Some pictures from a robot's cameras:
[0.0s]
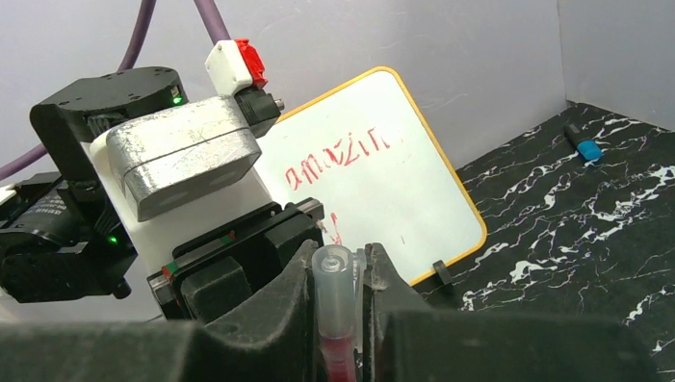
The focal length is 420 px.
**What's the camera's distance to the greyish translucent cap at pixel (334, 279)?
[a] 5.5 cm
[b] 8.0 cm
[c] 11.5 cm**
c

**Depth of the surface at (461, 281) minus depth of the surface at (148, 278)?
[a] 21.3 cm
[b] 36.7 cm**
b

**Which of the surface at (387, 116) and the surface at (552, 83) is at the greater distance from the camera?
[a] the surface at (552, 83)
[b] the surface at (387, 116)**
a

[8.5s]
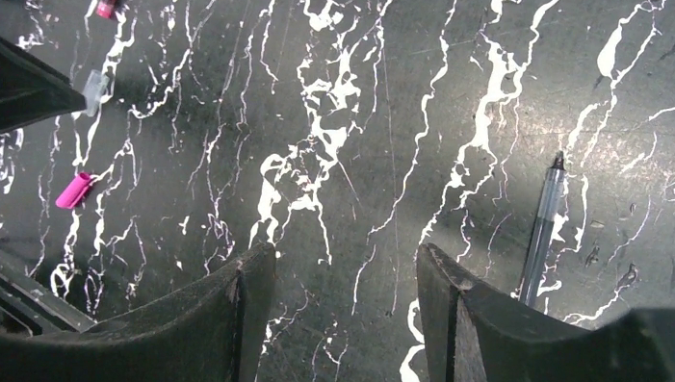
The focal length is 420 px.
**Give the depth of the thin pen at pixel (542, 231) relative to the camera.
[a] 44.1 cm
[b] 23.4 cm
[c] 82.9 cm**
b

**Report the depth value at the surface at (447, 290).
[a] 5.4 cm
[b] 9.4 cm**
b

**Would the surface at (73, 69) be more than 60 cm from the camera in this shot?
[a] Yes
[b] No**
b

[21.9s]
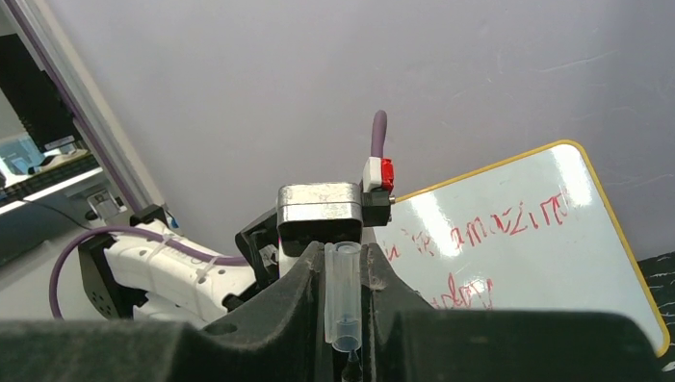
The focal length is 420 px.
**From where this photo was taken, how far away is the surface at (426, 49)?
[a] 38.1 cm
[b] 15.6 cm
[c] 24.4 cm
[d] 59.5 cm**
d

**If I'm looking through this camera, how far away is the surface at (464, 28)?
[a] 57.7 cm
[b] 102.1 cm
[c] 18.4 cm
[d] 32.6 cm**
a

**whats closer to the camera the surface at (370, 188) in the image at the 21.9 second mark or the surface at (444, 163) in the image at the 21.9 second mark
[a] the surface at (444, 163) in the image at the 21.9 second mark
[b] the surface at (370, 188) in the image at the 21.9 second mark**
b

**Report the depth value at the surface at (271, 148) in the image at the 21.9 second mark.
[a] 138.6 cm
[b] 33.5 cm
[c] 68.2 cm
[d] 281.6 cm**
c

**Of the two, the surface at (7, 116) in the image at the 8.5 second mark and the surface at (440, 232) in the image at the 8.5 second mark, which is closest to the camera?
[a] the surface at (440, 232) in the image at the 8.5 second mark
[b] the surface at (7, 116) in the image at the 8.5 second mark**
a

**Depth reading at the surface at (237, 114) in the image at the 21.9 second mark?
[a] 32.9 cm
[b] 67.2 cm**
b

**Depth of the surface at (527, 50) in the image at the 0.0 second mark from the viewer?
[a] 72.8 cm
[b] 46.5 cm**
a

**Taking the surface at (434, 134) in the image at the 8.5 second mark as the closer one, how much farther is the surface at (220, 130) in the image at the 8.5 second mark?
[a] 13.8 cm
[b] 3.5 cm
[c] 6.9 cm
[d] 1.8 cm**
c

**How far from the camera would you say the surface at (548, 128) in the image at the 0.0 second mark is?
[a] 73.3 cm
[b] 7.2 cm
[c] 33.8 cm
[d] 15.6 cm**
a

